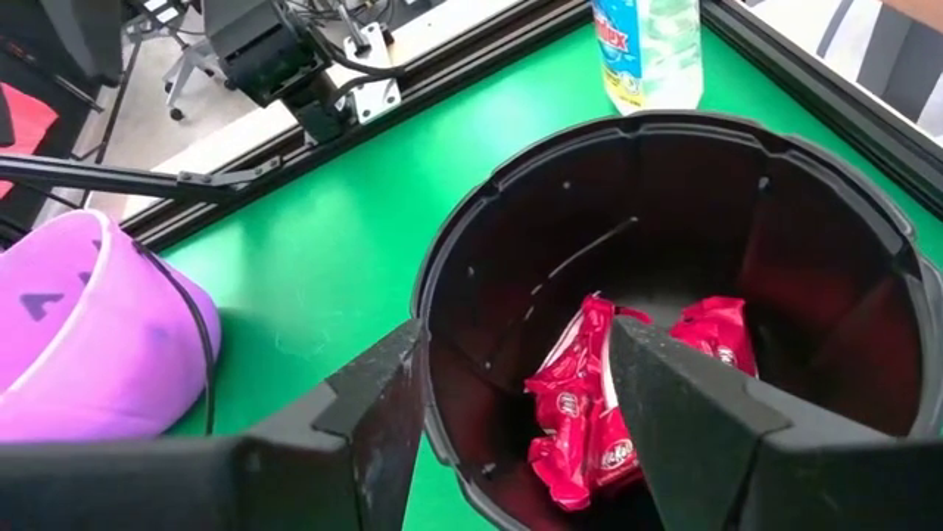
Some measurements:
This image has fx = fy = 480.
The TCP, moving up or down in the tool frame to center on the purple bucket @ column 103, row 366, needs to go 12.4 cm down.
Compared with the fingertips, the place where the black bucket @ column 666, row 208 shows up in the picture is higher.
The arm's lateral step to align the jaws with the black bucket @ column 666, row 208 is 9.0 cm right.
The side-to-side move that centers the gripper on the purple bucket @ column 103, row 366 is 26.1 cm left.
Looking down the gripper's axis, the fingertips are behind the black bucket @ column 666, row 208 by 14.4 cm.
